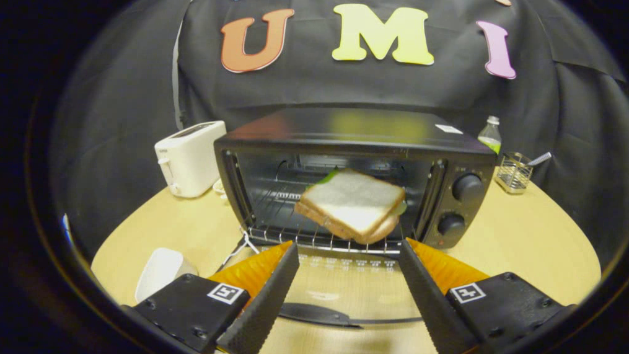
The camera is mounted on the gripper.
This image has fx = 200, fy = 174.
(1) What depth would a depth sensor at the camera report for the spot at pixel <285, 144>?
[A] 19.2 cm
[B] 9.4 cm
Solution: A
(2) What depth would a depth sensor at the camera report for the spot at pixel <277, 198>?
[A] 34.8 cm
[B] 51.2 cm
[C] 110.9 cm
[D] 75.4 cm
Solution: A
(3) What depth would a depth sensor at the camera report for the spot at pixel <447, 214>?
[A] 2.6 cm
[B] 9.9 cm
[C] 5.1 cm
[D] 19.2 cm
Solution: D
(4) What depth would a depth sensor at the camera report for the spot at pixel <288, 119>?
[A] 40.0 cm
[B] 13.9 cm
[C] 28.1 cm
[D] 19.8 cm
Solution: C
